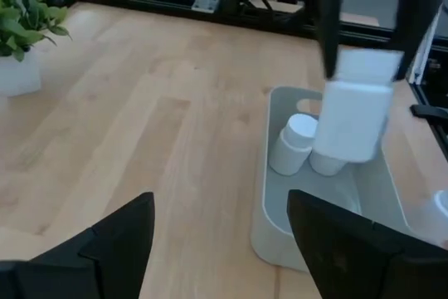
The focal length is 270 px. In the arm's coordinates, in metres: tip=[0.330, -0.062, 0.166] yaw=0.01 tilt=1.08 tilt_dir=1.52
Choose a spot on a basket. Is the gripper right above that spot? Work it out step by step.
Basket: at (275, 207)
Spot straight below the gripper: below the picture
Offset right in the picture ≈ 0.100 m
Offset up in the picture ≈ 0.098 m
Picture right, in the arm's axes = (cos(yaw), sin(yaw)) = (cos(0.01), sin(0.01)) = (1.000, 0.010)
Picture up, in the arm's axes = (-sin(yaw), cos(yaw)) = (-0.010, 1.000)
Move = offset right × picture right + offset up × picture up = 0.100 × (1.000, 0.010) + 0.098 × (-0.010, 1.000) = (0.099, 0.099) m
New position = tip + move = (0.330, -0.062) + (0.099, 0.099) = (0.429, 0.037) m
Distance to move = √(0.099² + 0.099²) = 0.140 m
Lined up (within 0.02 m)? 0.140 ≥ 0.02, so no
